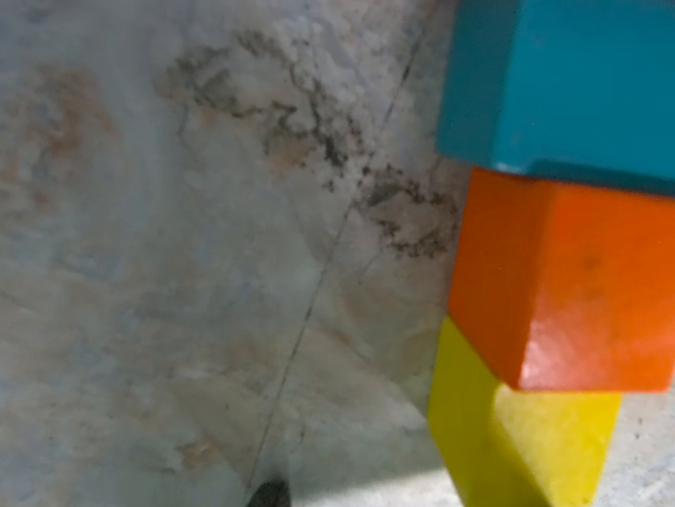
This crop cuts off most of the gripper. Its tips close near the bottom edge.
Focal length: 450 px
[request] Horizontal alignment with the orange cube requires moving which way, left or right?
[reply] Going by the photo, right.
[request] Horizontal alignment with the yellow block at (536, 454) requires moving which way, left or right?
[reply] Going by the photo, right.
